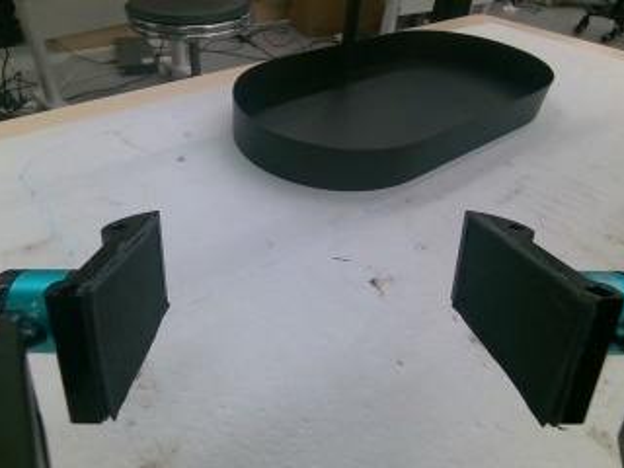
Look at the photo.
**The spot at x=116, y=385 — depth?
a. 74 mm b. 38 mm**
a

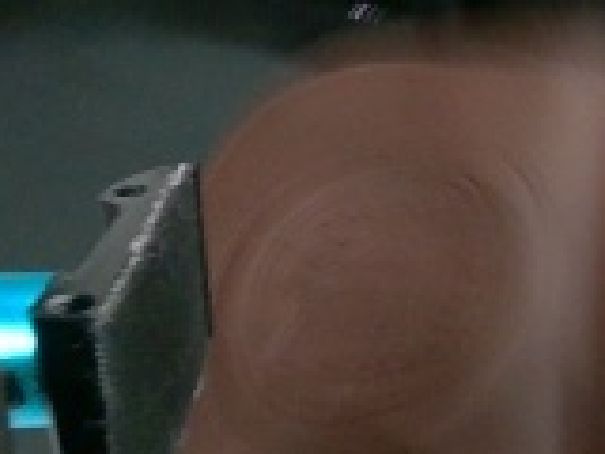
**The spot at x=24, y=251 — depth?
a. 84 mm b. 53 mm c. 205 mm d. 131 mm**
c

